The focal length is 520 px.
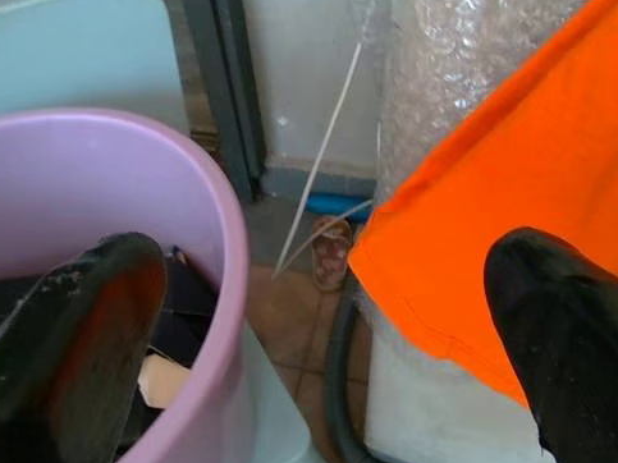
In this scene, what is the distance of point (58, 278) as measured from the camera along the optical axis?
0.073 m

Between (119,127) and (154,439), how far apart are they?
0.243 meters

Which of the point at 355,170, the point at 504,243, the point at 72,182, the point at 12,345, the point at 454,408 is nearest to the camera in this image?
the point at 12,345

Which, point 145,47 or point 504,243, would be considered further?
point 145,47

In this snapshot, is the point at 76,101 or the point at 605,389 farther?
the point at 76,101

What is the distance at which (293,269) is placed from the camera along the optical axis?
37.63 inches

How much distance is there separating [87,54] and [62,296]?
1.415ft

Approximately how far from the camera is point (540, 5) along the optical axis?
17.5cm

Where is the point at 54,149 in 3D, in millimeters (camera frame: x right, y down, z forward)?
(-203, -66, 407)

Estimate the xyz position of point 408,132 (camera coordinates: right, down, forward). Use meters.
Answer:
(0.045, -0.045, 0.236)

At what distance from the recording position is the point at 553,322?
79 millimetres

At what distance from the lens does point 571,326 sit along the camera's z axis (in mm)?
74

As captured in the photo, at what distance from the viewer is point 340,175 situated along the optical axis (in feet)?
3.181

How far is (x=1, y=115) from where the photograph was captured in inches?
15.43

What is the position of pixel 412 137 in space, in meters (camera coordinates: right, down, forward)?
(0.046, -0.042, 0.236)

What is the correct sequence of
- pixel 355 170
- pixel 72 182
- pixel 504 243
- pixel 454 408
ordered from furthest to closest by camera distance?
1. pixel 355 170
2. pixel 454 408
3. pixel 72 182
4. pixel 504 243

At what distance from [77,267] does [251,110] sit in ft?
2.875

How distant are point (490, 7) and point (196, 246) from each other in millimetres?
290

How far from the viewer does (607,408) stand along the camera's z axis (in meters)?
0.067

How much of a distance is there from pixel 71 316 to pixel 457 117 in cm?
18.5

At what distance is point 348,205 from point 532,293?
88.9 cm

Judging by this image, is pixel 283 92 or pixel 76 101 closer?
pixel 76 101

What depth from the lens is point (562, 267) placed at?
8.1 cm
